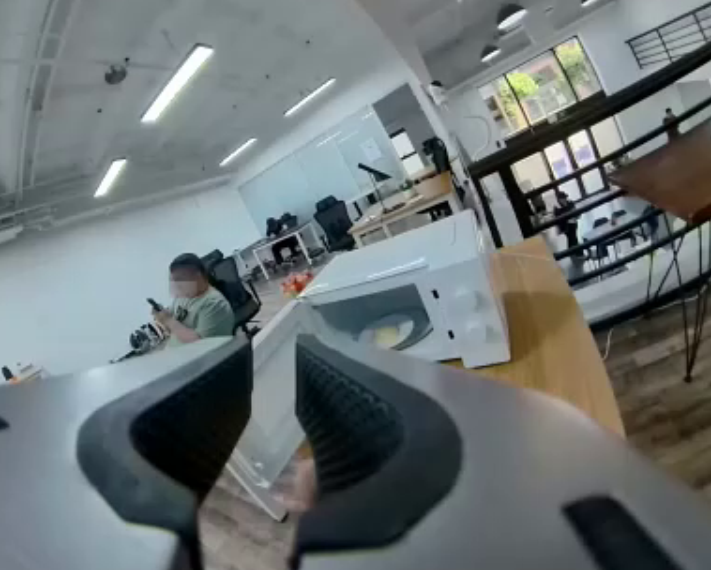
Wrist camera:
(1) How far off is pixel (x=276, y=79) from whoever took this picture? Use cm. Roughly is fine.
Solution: 388 centimeters
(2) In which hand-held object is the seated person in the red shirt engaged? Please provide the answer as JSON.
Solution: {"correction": "The seated person's shirt is pale green, not red.", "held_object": "a dark object resembling a phone"}
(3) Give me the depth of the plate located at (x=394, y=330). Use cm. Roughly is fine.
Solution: 80 centimeters
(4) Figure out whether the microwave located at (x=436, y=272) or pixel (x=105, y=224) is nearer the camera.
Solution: the microwave located at (x=436, y=272)
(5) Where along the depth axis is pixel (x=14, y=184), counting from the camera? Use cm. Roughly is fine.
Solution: 193 centimeters
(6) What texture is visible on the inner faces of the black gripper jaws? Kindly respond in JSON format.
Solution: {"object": "inner faces of the black gripper jaws", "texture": "ridged or bumpy, in a repeated pattern"}
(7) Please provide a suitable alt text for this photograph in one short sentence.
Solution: A gripper faces an open white microwave in a bright, modern office.
